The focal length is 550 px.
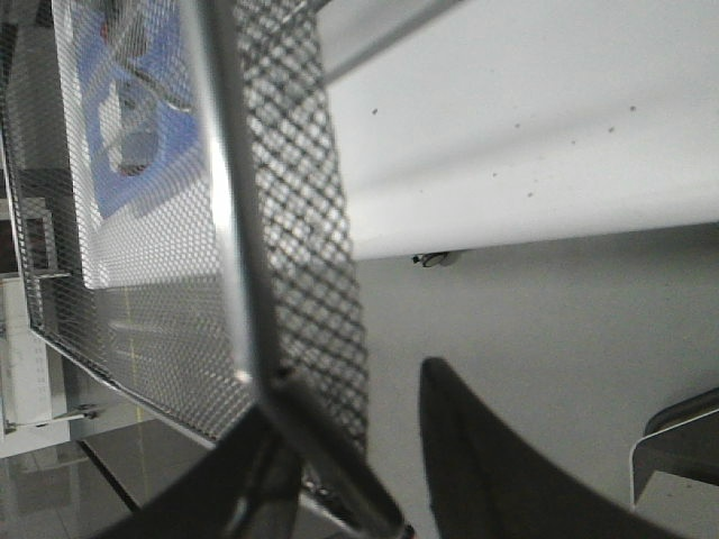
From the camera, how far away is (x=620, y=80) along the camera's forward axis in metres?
0.15

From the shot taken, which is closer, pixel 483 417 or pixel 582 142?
pixel 483 417

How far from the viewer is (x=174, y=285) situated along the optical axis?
0.26 metres

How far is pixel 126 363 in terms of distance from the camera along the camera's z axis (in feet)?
0.93

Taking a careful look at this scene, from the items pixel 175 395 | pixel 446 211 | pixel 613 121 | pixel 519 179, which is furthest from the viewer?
pixel 175 395

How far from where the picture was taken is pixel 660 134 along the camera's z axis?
147mm

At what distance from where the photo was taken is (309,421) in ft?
0.26

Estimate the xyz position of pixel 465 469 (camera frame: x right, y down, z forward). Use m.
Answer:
(0.015, 0.030, 0.078)

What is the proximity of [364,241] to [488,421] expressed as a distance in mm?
169

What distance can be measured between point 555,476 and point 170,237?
0.23 meters

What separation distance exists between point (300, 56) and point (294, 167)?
0.074ft

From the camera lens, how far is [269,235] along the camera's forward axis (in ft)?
0.29

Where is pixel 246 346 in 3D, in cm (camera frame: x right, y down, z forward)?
(-1.4, 1.2, 7.2)

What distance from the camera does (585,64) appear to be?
161 millimetres

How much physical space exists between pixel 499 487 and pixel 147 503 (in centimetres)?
4.4

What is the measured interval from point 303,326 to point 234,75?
4.4cm

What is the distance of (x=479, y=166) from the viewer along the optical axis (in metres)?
0.20

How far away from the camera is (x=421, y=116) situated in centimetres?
21.5

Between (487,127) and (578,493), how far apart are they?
145 millimetres

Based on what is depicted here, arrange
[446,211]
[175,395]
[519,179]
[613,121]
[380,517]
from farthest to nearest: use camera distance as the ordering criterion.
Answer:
[175,395], [446,211], [519,179], [613,121], [380,517]

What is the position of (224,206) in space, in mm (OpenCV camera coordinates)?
(-17, -6, 71)

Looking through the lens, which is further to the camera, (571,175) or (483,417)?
(571,175)

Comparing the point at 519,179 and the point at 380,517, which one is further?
the point at 519,179
